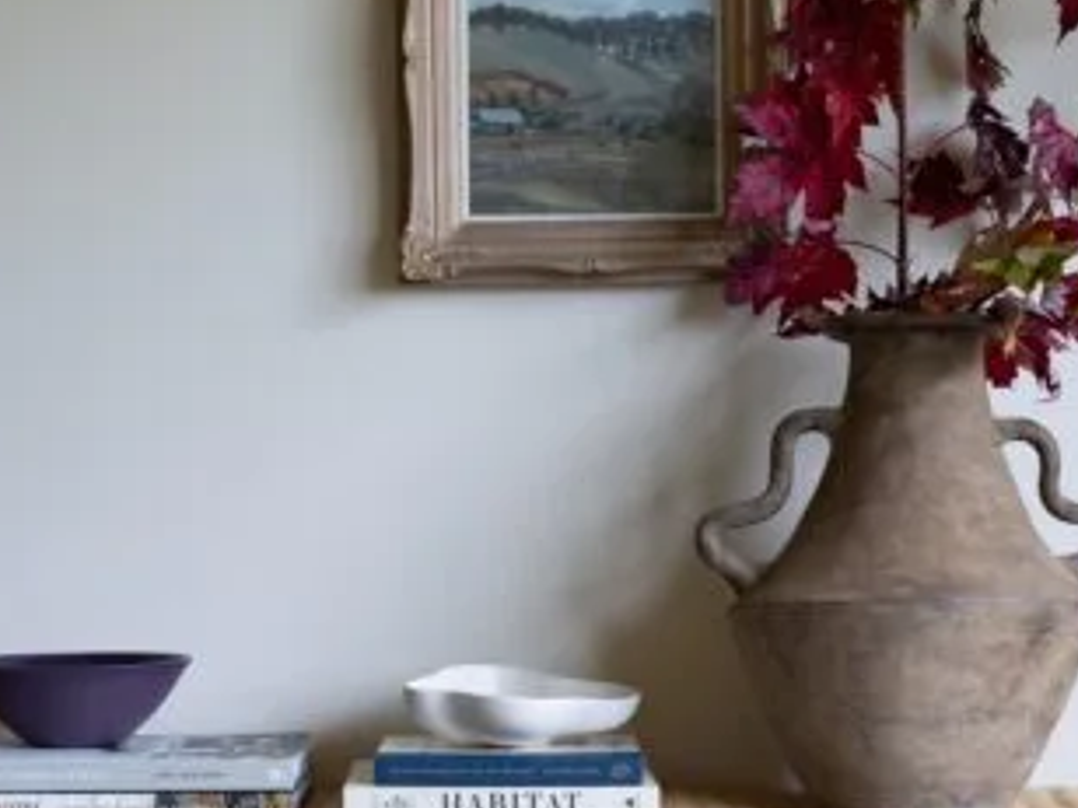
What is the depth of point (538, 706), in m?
2.57
